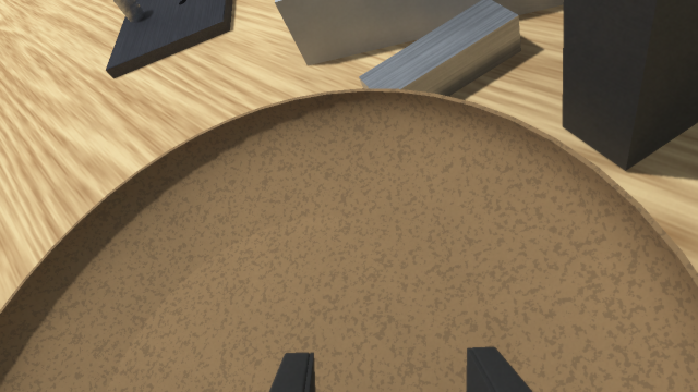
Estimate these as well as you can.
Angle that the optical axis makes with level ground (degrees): 49 degrees
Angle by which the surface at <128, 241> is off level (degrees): 29 degrees
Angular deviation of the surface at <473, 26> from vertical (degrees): 90 degrees
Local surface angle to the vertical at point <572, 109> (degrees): 0 degrees
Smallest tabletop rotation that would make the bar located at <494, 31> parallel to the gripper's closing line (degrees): 25 degrees
